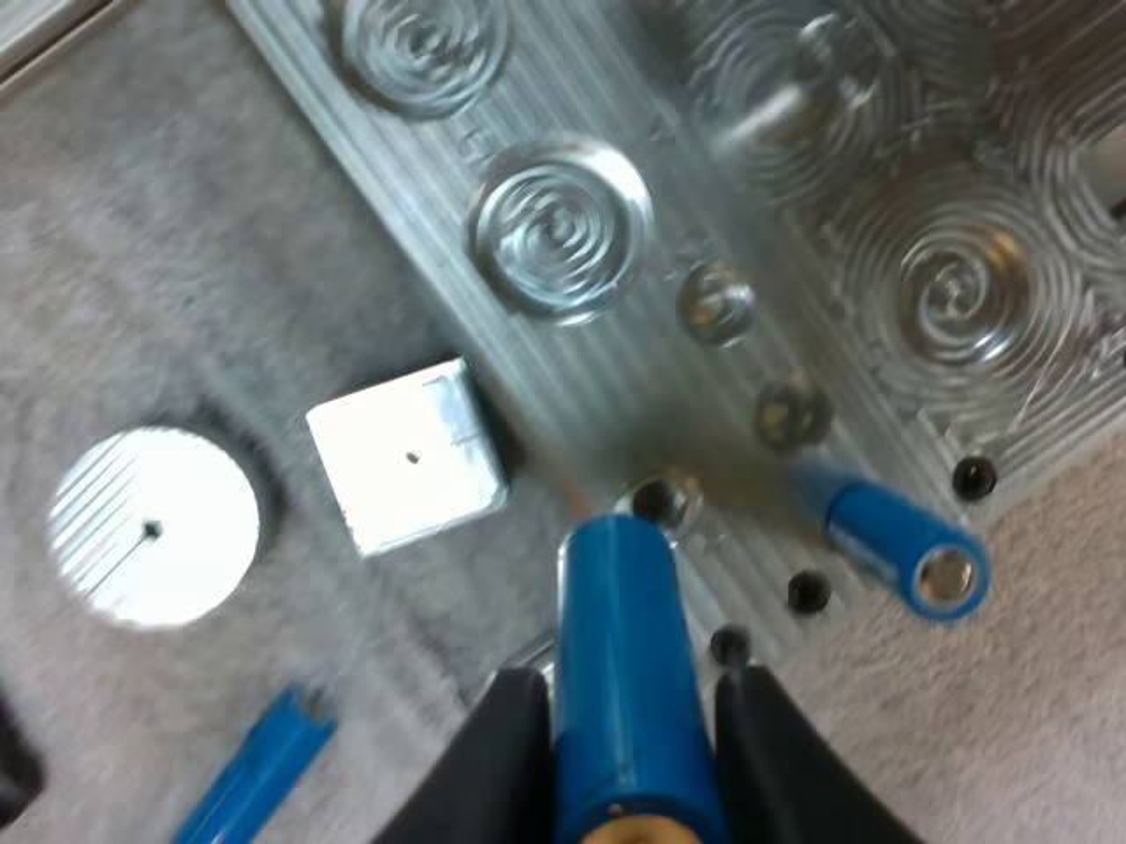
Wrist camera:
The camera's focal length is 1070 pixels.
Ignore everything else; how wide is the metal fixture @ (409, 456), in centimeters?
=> About 4.1 centimeters.
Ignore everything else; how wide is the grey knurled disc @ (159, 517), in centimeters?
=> About 5.1 centimeters.
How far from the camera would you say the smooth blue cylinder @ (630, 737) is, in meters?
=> The camera is 0.102 meters from the smooth blue cylinder @ (630, 737).
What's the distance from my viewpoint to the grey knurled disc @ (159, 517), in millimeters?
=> Depth: 268 millimeters.
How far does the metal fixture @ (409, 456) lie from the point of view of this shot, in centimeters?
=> Maybe 26.9 centimeters.
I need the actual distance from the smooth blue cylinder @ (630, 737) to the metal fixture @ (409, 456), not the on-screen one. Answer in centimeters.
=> Just about 17.6 centimeters.
